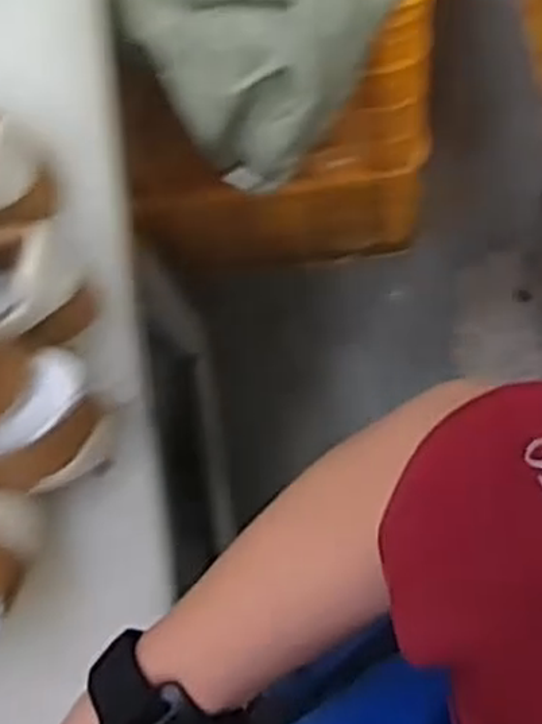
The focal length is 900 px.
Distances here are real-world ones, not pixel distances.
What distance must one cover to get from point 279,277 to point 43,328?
30.25 inches

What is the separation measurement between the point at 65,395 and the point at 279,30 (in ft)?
1.28

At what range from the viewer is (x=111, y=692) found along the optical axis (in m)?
0.39

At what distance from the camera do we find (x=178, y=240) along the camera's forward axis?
1283 mm

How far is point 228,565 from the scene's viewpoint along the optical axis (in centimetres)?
40.6

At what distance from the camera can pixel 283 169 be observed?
855 millimetres

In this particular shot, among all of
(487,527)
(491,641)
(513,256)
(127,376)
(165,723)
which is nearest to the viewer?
(491,641)

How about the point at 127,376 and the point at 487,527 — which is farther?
the point at 127,376

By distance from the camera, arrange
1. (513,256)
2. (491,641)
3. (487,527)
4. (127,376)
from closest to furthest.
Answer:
(491,641) < (487,527) < (127,376) < (513,256)

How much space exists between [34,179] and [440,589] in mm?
482

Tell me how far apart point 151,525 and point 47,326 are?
0.487 ft

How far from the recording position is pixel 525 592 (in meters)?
0.25

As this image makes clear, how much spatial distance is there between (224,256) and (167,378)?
0.19 m

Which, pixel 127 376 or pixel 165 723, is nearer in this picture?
pixel 165 723

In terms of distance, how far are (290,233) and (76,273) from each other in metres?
0.75

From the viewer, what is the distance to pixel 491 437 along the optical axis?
0.31m

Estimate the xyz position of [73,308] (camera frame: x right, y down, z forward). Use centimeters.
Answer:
(-13.1, -3.8, 61.7)

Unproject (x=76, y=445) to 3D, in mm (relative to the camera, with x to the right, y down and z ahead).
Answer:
(-122, 50, 602)

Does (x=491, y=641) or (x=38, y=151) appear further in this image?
(x=38, y=151)

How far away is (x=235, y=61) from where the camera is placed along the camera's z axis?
0.79m

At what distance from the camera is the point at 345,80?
0.81 m

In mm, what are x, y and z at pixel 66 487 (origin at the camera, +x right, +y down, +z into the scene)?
(-129, 77, 615)

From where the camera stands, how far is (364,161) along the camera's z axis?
113.5cm
